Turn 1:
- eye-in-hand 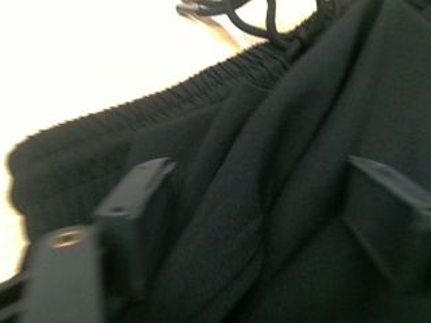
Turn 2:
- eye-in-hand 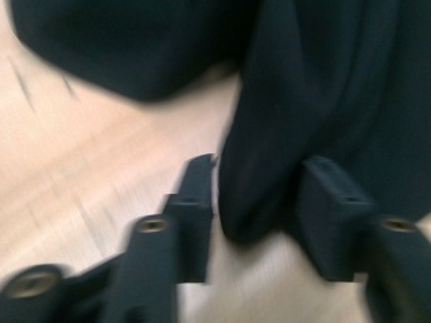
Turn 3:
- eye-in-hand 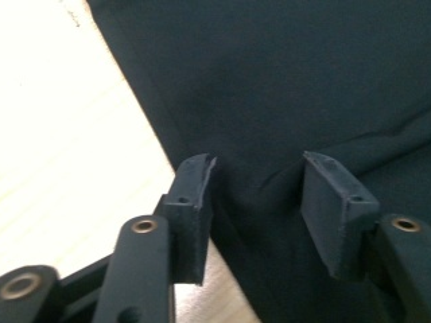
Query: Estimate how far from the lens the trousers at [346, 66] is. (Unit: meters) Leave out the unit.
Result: 0.137
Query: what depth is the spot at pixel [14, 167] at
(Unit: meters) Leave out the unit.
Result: 0.137
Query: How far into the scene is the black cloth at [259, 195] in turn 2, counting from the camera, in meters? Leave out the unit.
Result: 0.095
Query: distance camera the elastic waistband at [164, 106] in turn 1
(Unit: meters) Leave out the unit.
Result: 0.149
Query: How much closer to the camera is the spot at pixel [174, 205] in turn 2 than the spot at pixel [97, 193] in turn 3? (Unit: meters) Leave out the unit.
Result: 0.050
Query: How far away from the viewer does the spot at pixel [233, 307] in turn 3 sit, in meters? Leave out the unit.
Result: 0.097
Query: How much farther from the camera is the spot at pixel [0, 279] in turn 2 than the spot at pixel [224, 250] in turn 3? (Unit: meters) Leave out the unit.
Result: 0.027
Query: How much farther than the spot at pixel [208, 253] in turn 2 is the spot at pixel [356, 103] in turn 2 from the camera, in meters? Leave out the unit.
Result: 0.035
